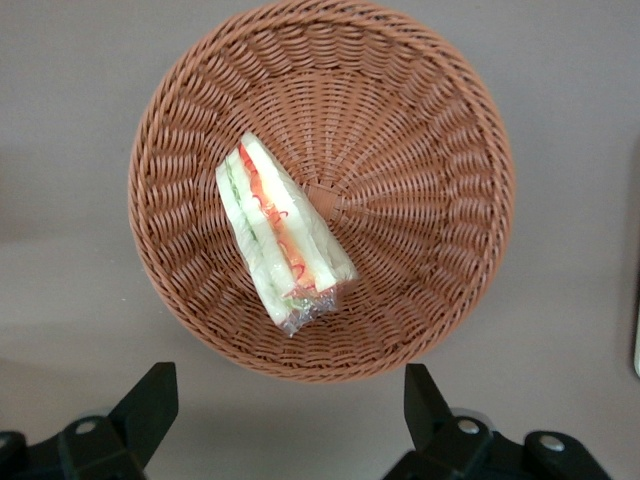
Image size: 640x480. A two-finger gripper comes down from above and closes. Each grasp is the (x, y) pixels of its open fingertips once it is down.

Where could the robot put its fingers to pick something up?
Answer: [[234, 285], [328, 206]]

